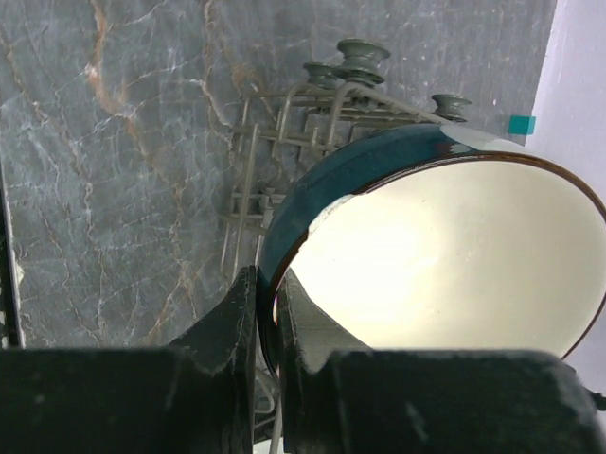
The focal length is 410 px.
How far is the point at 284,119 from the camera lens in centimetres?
28.6

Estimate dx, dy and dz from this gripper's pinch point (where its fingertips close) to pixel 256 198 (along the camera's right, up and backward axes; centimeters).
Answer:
(-2.2, 3.8, -14.8)

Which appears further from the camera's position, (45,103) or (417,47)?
(417,47)

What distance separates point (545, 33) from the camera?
2.025 feet

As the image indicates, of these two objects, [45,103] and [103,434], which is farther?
[45,103]

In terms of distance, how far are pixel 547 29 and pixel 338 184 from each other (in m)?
0.67

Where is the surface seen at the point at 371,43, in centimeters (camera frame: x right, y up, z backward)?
(3.4, 9.3, -21.0)

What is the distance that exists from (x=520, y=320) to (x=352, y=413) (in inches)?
6.13

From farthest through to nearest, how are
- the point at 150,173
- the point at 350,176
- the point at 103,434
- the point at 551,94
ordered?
the point at 551,94 > the point at 150,173 > the point at 350,176 > the point at 103,434

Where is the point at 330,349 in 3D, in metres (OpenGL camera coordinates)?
(0.005, -0.023, -0.077)

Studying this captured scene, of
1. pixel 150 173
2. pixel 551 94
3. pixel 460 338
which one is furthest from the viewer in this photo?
pixel 551 94

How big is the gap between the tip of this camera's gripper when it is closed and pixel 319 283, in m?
0.03

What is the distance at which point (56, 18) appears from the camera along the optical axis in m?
0.18

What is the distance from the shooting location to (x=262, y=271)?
4.82 inches

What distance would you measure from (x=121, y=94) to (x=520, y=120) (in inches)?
22.00

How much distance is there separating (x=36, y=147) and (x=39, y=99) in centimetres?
2.3

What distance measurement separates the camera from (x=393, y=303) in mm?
179

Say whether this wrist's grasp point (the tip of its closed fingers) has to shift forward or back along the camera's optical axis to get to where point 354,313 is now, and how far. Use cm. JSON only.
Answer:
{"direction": "forward", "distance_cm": 2.8}

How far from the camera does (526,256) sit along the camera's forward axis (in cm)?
15.6

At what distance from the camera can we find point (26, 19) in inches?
6.91

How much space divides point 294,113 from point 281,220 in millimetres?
200

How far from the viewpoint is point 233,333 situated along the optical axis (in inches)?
3.34

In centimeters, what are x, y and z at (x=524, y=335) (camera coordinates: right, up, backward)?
(8.5, -4.2, -16.3)

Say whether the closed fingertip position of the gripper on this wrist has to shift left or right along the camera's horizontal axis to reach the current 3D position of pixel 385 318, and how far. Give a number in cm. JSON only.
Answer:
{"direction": "right", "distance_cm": 4.8}

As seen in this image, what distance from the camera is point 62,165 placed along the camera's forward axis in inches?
7.87

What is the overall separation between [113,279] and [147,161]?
2.87 inches

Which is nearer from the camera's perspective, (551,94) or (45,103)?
(45,103)
